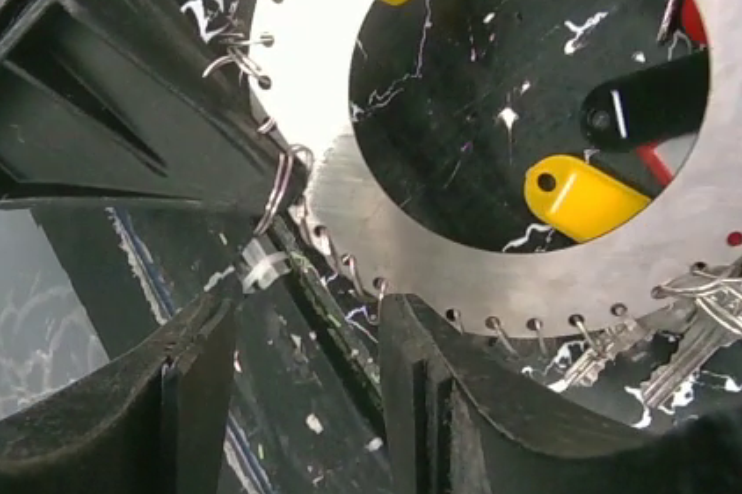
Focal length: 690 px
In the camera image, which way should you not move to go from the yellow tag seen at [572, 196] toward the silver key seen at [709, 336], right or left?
Left
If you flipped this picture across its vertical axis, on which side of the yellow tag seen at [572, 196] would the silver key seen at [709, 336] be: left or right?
Left
